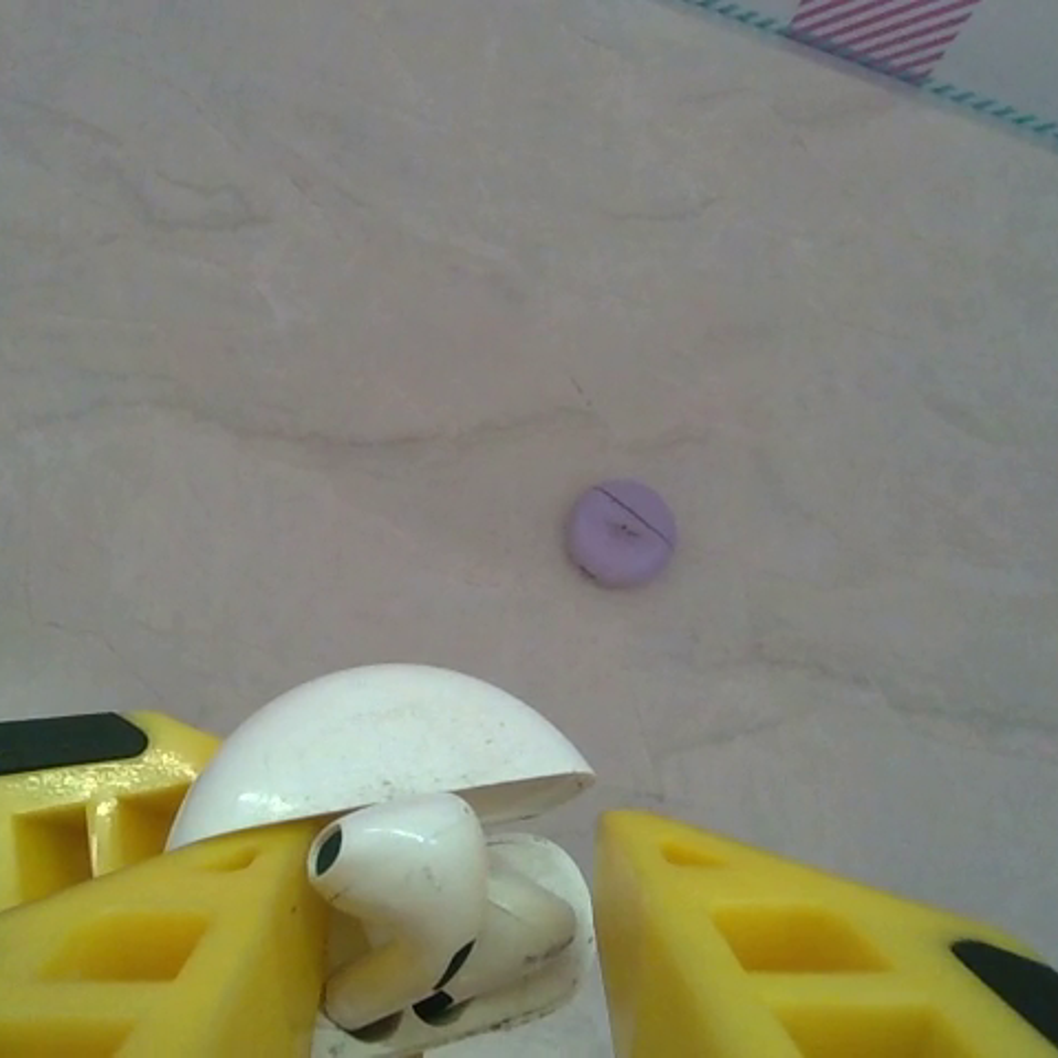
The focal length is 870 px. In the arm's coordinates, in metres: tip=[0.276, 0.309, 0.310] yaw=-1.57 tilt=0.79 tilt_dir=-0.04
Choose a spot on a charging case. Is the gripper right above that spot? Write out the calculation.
Charging case: at (386, 746)
Spot straight below the gripper: (455, 858)
Offset right in the picture ≈ -0.008 m
Offset up in the picture ≈ 0.011 m
Picture right, in the arm's axes = (cos(yaw), sin(yaw)) = (cos(-1.57), sin(-1.57)) = (0.001, -1.000)
Picture up, in the arm's axes = (-sin(yaw), cos(yaw)) = (1.000, 0.001)
Move = offset right × picture right + offset up × picture up = -0.008 × (0.001, -1.000) + 0.011 × (1.000, 0.001) = (0.011, 0.008) m
Goal = tip + move = (0.276, 0.309) + (0.011, 0.008) = (0.287, 0.317) m
Distance to move = √(0.011² + 0.008²) = 0.014 m
Lined up (within 0.02 m)? 0.014 < 0.02, so yes
